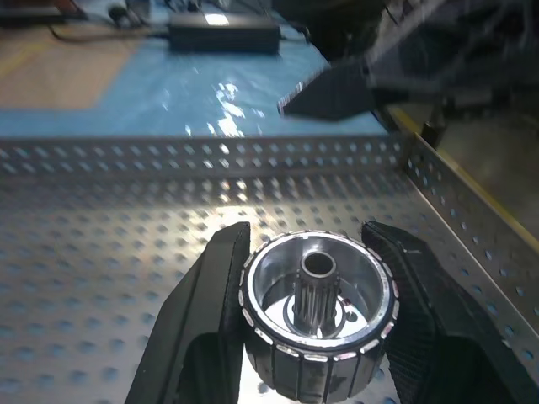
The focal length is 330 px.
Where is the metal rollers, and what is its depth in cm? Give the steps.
Location: (316, 315)
Edges: (244, 316), (396, 316)
Apparent size = 396 - 244 = 152 px
True size ≈ 3.3 cm
Distance from the camera = focal length · true size / apparent size = 330 · 3.3 / 152 = 7.2 cm
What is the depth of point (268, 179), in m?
0.279
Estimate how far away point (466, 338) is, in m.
0.058
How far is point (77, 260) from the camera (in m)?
0.200
